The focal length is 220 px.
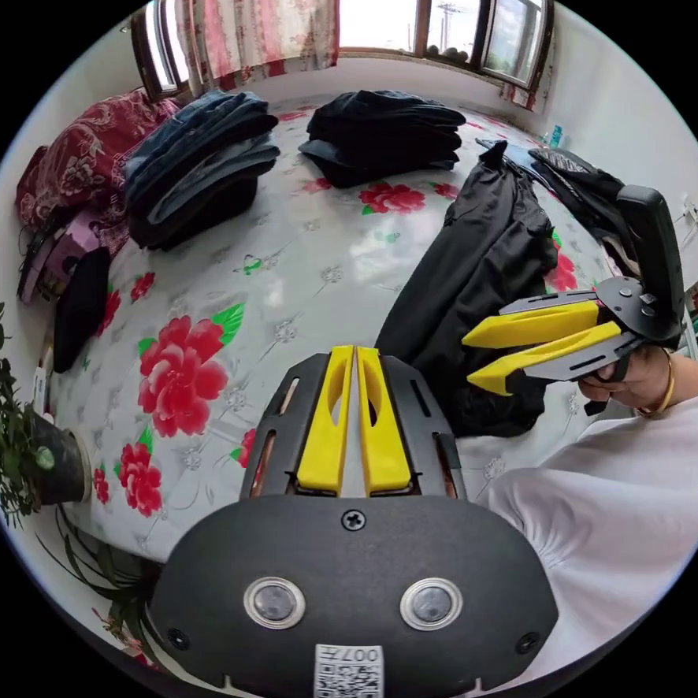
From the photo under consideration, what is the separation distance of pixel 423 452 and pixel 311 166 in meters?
0.76

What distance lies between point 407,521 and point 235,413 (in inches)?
12.31

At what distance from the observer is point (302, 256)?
0.39 m

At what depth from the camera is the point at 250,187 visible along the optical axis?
412 millimetres

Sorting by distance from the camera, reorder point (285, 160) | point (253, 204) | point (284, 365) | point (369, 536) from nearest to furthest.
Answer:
point (369, 536) < point (284, 365) < point (253, 204) < point (285, 160)

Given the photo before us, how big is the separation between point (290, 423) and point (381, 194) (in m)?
0.57

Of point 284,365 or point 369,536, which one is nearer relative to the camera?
point 369,536

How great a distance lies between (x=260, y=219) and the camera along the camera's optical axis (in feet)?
1.45

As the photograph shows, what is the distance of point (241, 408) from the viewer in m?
0.30

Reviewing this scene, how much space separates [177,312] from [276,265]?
221 mm

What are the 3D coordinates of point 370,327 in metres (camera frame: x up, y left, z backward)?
(0.033, -0.033, -0.334)

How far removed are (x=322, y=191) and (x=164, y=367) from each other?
0.53 meters

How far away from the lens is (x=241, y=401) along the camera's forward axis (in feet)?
0.98

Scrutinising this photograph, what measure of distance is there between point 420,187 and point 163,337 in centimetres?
68.9

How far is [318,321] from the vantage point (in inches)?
13.44

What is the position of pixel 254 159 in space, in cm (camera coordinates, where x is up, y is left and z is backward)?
(40.9, 20.9, -35.0)

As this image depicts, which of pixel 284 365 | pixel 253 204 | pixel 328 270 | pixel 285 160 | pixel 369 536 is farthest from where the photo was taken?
pixel 285 160

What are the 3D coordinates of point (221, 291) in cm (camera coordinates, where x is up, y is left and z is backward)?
(10.8, 24.0, -37.0)

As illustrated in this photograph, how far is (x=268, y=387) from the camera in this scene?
12.07 inches

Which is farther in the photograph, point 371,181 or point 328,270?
point 371,181

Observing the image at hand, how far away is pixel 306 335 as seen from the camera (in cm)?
33.4

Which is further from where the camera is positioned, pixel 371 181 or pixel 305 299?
pixel 371 181

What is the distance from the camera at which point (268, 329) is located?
33.9 centimetres
